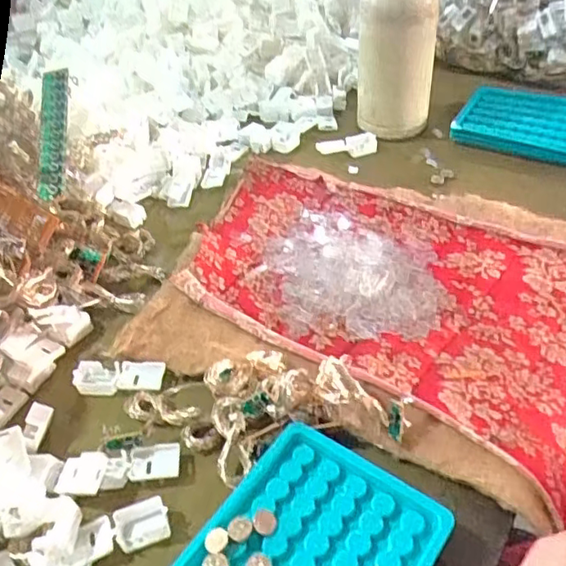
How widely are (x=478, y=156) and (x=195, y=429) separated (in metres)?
0.36

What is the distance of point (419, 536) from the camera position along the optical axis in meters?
0.28

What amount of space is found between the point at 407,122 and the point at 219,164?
18.0cm

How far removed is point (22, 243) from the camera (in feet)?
1.31

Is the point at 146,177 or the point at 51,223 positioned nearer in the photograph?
the point at 51,223

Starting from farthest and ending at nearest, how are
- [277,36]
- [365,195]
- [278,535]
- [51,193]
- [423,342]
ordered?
1. [277,36]
2. [365,195]
3. [51,193]
4. [423,342]
5. [278,535]

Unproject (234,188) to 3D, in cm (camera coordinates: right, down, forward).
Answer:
(-4.2, -8.2, 51.5)

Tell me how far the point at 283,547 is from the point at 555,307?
0.24 meters

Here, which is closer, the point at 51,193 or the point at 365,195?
the point at 51,193

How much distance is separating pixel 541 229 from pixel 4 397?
38.6 cm

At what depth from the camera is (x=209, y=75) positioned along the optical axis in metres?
0.63

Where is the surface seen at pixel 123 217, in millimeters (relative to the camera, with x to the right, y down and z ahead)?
(-134, -55, 503)

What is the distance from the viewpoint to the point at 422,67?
20.77 inches

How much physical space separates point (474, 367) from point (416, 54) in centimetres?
29.4

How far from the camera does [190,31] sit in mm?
651

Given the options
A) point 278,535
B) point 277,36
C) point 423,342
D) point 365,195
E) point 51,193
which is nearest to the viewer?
point 278,535

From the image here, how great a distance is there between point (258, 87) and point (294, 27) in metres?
0.10

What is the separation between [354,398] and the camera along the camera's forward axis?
12.91 inches

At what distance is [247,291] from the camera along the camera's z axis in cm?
42.2

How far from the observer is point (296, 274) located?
0.43 meters

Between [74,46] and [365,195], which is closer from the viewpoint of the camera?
[365,195]

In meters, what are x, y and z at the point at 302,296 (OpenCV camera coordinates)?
(0.013, 0.009, 0.413)

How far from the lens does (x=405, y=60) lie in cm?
51.8
